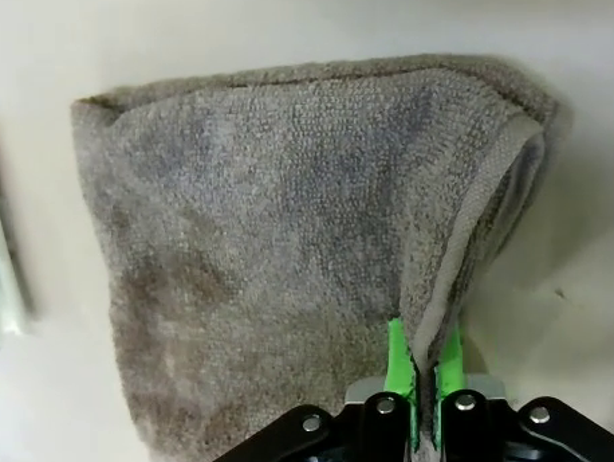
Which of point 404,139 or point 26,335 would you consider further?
point 26,335

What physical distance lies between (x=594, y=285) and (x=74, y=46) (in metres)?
0.206

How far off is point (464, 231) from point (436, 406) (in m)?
0.045

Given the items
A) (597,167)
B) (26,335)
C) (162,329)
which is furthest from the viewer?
(26,335)

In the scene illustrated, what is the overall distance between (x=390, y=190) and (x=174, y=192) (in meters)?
0.069

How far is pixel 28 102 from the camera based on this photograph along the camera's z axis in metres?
0.189

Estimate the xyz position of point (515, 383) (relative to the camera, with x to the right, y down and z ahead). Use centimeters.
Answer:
(7.1, 5.3, 15.3)

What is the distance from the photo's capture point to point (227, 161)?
5.56 inches

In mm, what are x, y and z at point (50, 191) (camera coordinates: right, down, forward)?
(-116, -17, 200)

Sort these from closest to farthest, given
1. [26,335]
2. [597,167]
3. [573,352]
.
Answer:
[597,167] → [573,352] → [26,335]

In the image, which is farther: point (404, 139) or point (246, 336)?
point (246, 336)

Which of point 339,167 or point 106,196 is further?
point 106,196

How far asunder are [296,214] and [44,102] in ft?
0.421

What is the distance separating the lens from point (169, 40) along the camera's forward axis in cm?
15.5

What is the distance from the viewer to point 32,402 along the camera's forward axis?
278mm

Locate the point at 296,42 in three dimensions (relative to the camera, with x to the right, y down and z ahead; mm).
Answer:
(-3, -57, 140)

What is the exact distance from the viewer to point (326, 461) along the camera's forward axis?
9.6cm

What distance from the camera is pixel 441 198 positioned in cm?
11.9

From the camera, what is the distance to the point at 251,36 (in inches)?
5.69

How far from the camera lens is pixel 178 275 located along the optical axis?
0.550ft

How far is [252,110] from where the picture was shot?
134mm

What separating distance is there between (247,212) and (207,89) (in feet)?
0.129
